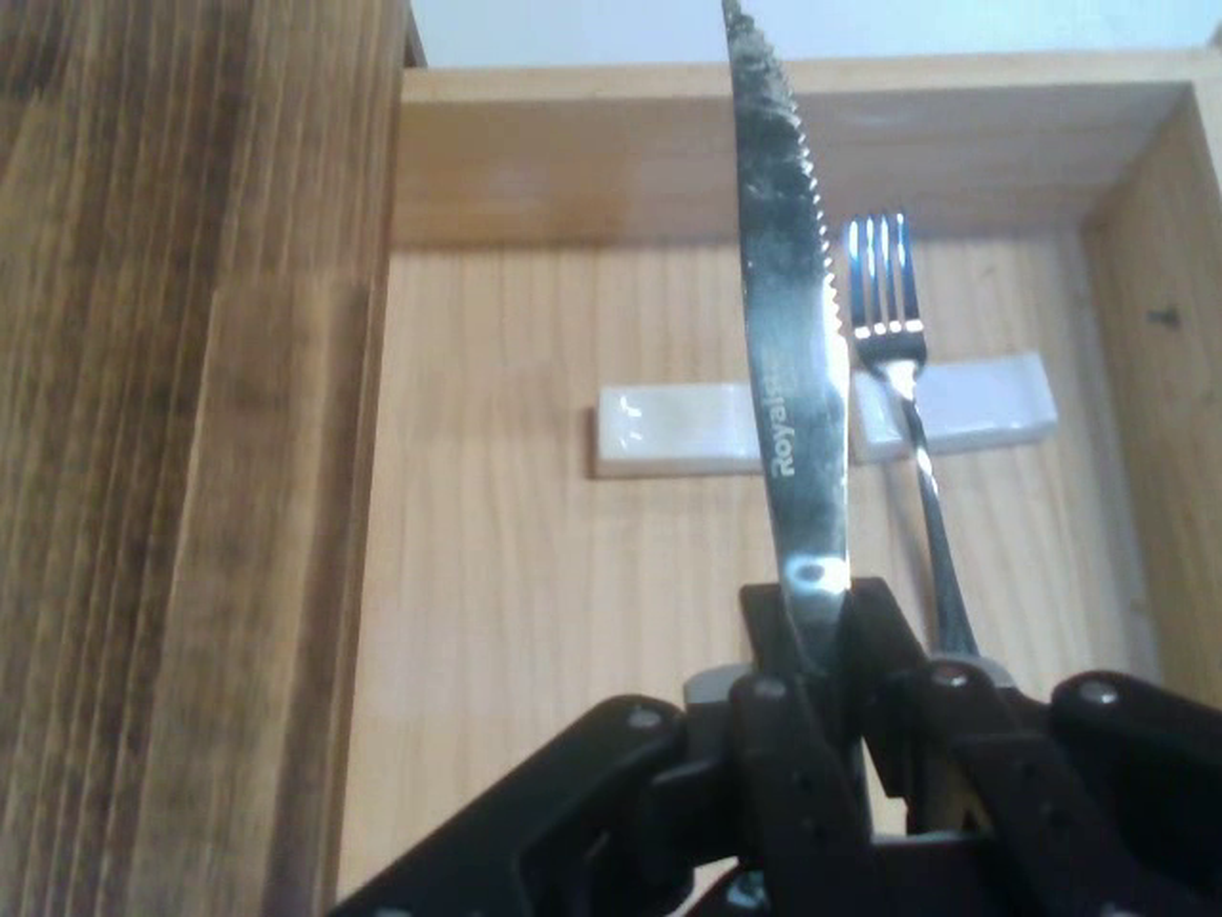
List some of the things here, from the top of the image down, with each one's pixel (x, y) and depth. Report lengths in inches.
- wooden drawer: [562, 235]; 19.4 in
- silver fork: [888, 327]; 17.5 in
- white block: [676, 428]; 17.3 in

